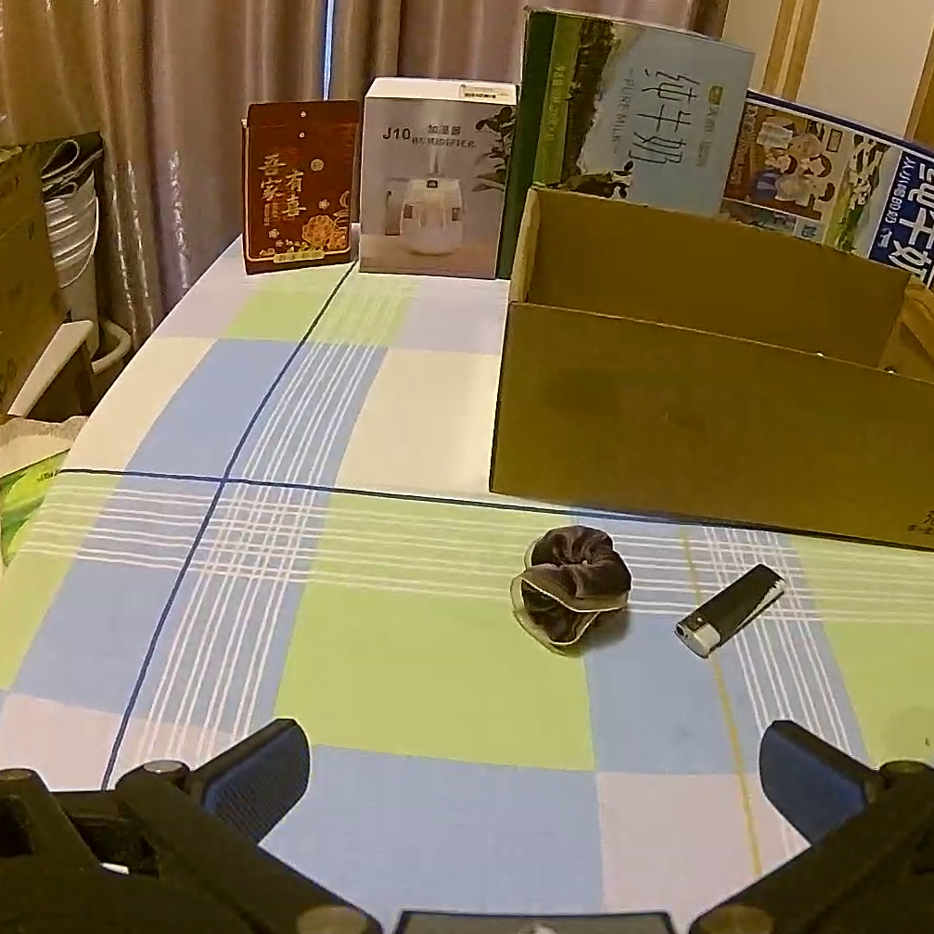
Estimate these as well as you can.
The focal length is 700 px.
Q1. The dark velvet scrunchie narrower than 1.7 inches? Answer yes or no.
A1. no

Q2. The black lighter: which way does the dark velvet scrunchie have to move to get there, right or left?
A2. right

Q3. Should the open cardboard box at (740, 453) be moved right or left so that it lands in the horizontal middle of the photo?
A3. left

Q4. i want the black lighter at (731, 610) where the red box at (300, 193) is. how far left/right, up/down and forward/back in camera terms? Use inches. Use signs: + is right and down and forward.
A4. [-12.9, -14.5, +7.2]

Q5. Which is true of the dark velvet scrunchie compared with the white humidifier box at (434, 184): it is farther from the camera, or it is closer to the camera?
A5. closer

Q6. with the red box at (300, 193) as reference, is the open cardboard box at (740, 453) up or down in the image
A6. down

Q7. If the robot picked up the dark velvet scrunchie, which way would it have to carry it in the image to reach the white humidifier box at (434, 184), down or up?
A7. up

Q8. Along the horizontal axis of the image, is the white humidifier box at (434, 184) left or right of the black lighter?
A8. left

